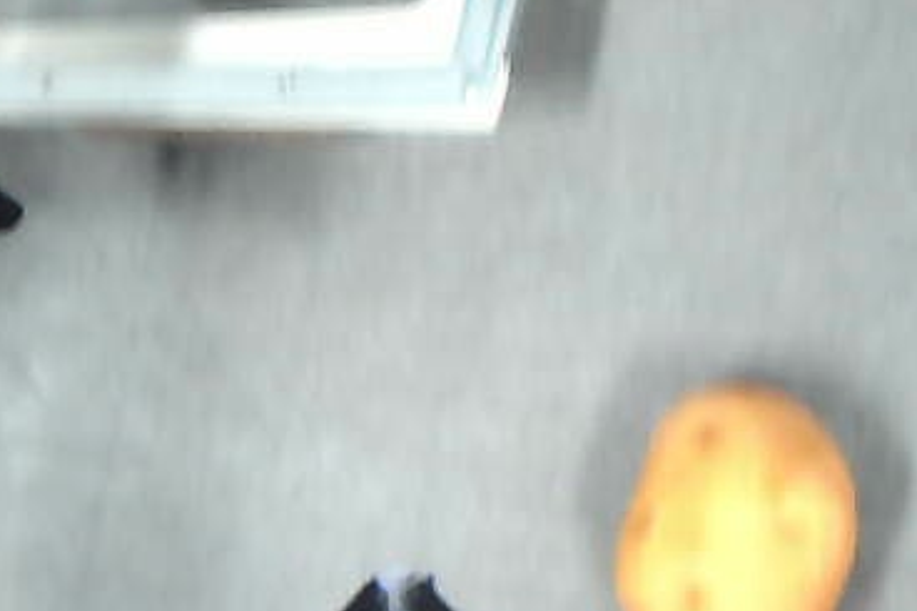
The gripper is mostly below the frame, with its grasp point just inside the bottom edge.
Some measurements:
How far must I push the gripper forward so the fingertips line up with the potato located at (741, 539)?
16cm or so.

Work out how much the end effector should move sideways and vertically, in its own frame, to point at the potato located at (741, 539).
Move the gripper 9cm to the right and 8cm down.

